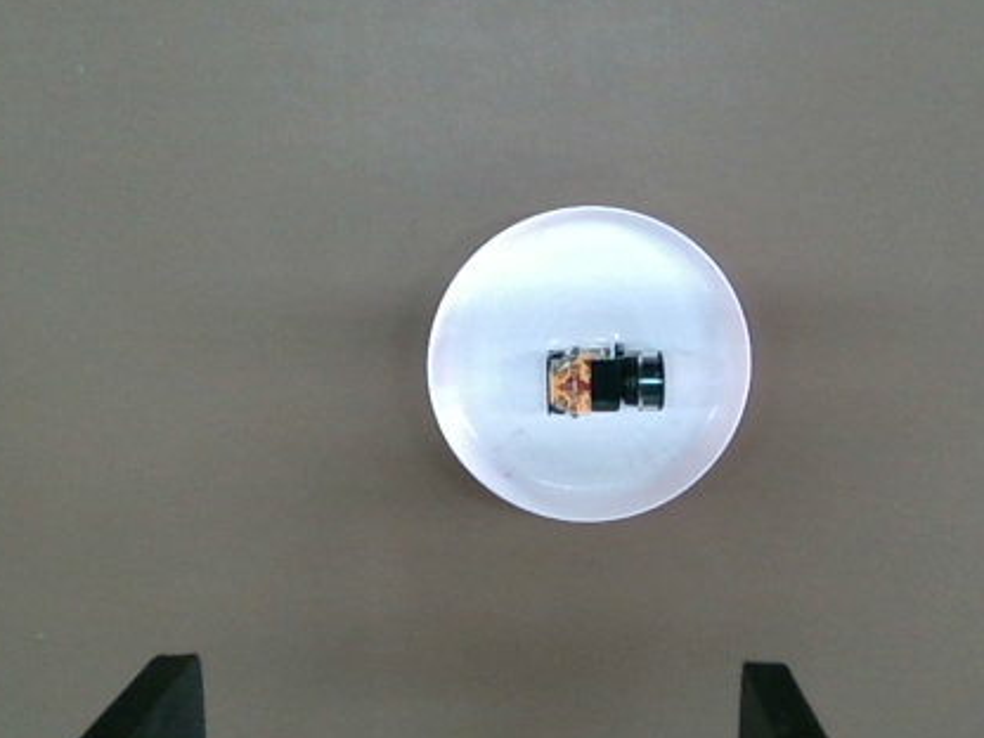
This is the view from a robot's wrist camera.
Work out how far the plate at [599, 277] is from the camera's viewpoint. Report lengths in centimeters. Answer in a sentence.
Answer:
It's 53 centimeters away.
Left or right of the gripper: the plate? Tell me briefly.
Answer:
Right!
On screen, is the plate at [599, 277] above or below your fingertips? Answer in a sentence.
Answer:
In the picture, the plate at [599, 277] is above the fingertips.
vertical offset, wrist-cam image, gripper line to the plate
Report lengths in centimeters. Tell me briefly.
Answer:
6 centimeters up in the wrist view.
